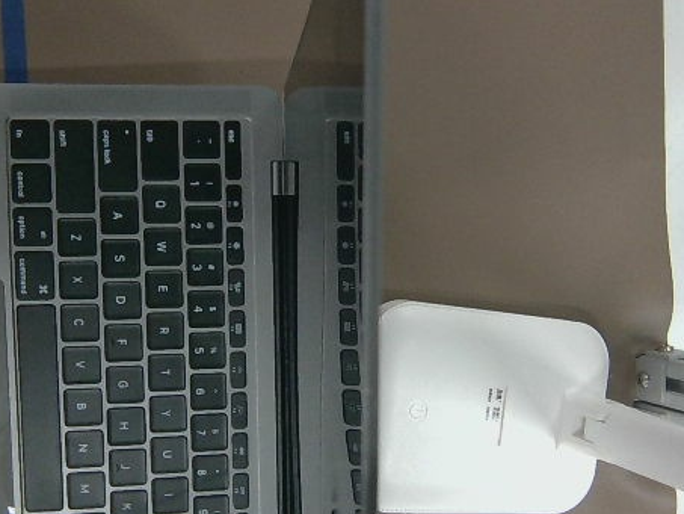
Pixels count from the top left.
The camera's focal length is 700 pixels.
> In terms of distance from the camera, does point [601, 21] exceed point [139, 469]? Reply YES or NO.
YES
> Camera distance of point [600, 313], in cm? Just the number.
46.3
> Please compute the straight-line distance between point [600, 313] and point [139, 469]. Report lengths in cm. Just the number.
30.2
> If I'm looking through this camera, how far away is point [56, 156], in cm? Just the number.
33.3
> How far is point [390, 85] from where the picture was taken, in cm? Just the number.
40.5
